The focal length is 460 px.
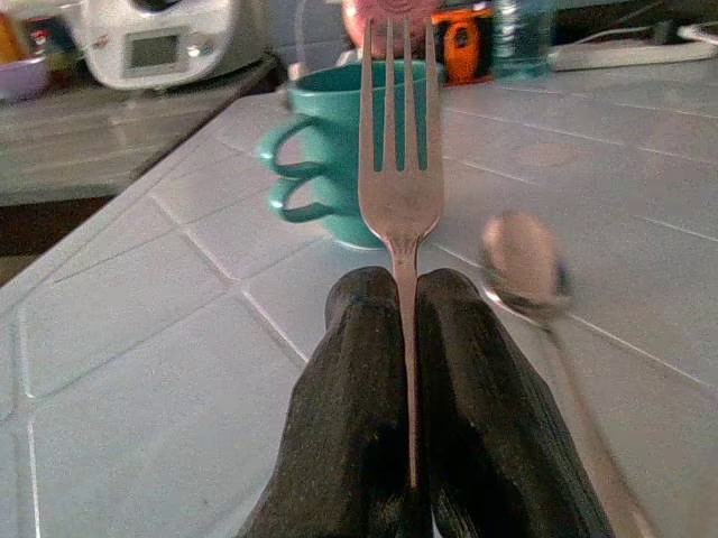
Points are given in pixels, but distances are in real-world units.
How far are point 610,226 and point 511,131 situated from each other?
0.17 metres

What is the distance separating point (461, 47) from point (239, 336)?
0.46 meters

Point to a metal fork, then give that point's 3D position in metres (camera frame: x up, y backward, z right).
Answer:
(402, 202), at (0.016, -0.120, 0.012)

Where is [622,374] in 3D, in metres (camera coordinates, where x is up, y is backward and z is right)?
(-0.040, -0.163, 0.095)

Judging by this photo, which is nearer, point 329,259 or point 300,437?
point 300,437

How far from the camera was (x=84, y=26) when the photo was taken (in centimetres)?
74.3

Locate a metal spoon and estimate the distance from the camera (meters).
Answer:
(526, 263), 0.208 meters

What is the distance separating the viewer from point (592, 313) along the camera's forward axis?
0.19 metres

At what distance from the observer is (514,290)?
0.20 metres

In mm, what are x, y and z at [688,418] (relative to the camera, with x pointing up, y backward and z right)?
(-50, -146, 107)

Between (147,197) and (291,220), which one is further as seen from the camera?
(147,197)

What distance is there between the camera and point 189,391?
0.18 m

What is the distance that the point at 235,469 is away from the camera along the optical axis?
14.9 cm

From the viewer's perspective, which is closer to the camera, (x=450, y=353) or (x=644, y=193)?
(x=450, y=353)

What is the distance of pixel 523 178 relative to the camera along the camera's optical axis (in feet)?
1.00

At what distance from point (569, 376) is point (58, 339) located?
227 mm

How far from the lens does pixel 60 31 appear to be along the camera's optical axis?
2.981 feet

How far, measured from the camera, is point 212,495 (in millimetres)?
142

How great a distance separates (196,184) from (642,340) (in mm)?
324
